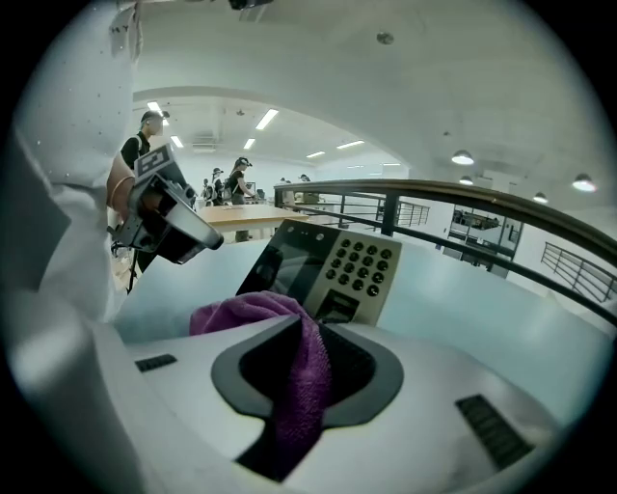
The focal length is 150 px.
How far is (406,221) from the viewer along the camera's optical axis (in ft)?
14.71

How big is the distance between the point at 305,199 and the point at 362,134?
6.067 ft

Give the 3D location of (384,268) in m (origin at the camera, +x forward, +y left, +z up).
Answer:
(0.114, -0.063, -0.021)

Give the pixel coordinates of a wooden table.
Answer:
(242, 216)

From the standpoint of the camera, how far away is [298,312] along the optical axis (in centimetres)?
11.2

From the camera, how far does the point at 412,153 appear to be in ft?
10.49

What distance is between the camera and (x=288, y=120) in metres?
3.38

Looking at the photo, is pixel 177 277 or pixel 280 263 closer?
pixel 280 263

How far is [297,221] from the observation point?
185 mm

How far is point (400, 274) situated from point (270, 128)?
5.21 m

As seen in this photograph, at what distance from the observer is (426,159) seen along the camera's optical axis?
343.3 centimetres

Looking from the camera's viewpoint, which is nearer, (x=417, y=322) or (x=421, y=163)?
(x=417, y=322)

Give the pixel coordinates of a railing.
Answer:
(464,199)

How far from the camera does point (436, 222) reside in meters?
5.00

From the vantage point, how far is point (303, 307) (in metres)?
0.12

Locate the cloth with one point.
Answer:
[309, 378]

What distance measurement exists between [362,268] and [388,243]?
1.32 inches

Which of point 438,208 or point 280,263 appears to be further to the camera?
point 438,208

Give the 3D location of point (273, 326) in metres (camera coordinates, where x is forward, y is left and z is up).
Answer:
(0.083, 0.023, -0.052)

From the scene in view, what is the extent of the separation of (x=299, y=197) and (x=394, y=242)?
7.726 ft
